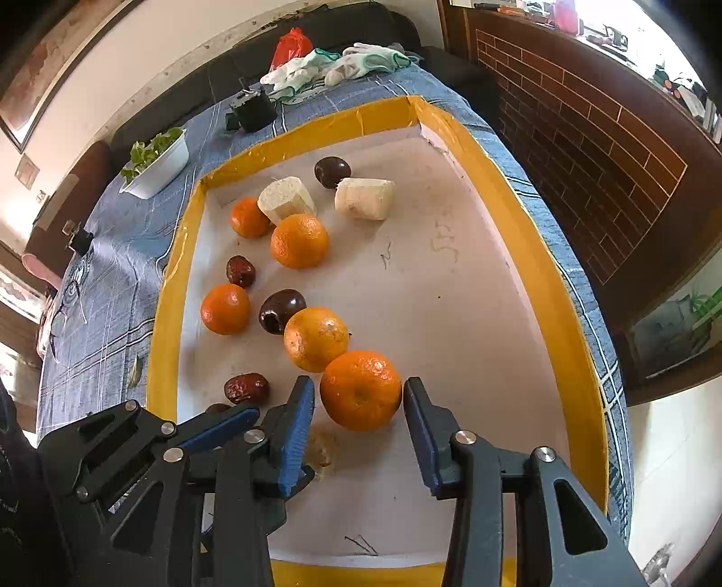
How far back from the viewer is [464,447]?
0.239 feet

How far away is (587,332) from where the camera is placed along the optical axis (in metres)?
0.120

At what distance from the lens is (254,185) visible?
9.51 inches

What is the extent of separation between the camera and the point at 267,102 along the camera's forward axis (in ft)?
1.012

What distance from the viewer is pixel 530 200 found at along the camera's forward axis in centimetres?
17.2

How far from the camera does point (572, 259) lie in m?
0.147

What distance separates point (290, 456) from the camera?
7.4cm

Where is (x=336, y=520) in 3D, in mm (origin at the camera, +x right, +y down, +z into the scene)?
(-10, 110, 116)

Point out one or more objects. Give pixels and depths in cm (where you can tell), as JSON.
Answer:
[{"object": "red bag", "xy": [291, 45]}, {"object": "blue checked cloth", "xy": [113, 271]}, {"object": "orange", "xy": [361, 393], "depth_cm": 11.0}, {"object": "brick-patterned counter", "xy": [587, 136]}]

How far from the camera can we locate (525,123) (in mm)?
655

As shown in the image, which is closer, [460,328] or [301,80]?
[460,328]

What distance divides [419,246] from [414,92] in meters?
0.243

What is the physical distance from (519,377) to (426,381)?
0.048m

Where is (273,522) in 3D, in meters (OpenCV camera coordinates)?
(-0.034, 0.086, 0.085)

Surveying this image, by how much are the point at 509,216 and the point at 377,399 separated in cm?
11.5

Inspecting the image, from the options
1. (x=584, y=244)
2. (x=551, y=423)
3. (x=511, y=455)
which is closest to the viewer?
(x=511, y=455)

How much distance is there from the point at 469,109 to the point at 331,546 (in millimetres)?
397

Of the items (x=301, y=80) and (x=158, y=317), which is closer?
(x=158, y=317)
